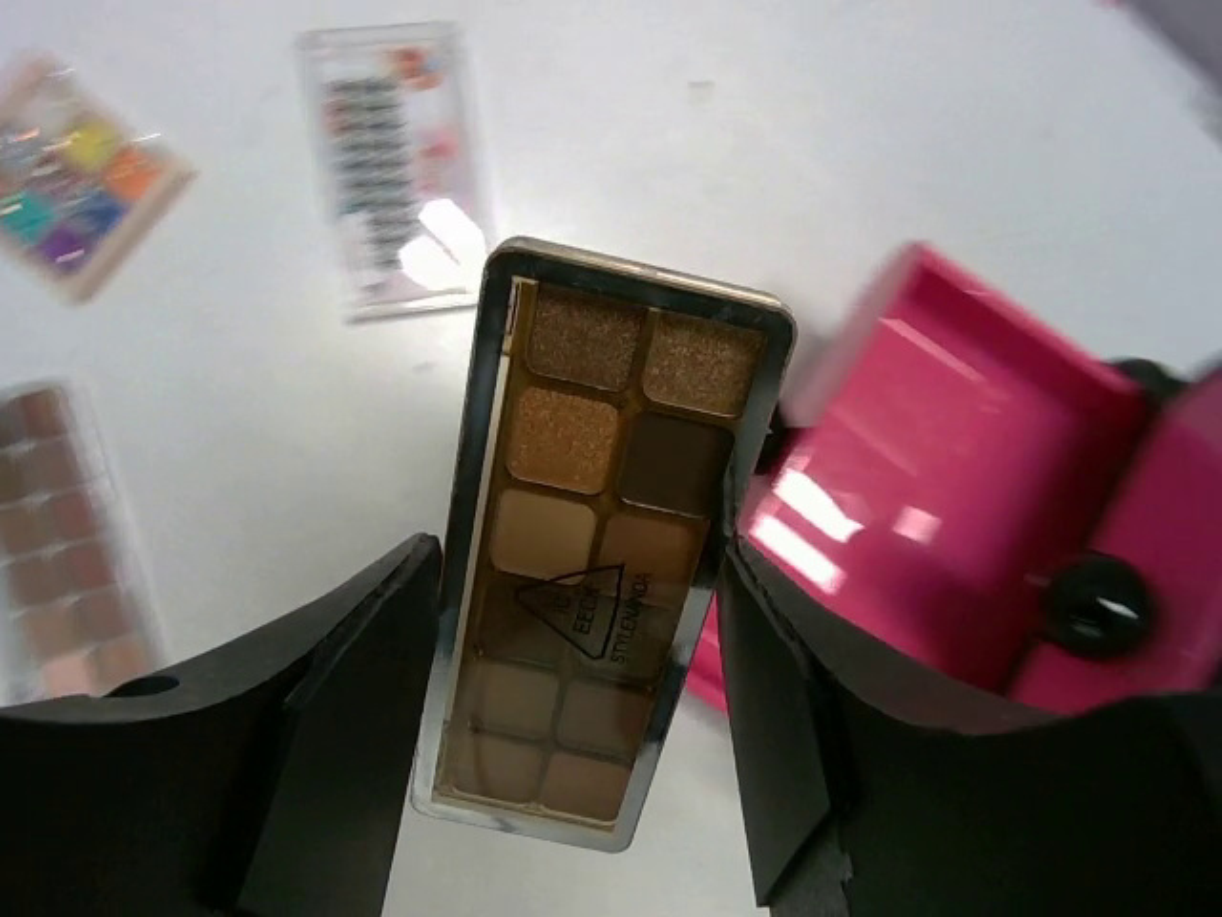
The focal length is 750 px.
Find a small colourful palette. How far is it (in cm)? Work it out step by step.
Pixel: (86, 190)
Edges: (8, 246), (111, 115)
Size in pixels = √((111 − 8)² + (246 − 115)²) = 167 px
True size ≈ 6.6 cm
Depth = focal length × true size ÷ size in pixels = 750 × 6.6 ÷ 167 = 29.6 cm
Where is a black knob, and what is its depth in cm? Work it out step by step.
Pixel: (1096, 600)
Edges: (1098, 554), (1098, 658)
Size in pixels = 658 − 554 = 104 px
True size ≈ 2.8 cm
Depth = focal length × true size ÷ size in pixels = 750 × 2.8 ÷ 104 = 20.2 cm
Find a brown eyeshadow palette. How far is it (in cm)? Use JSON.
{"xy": [625, 381], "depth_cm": 13.2}
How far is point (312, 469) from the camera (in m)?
0.316
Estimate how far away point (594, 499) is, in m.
0.141
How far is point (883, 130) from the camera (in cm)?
35.0
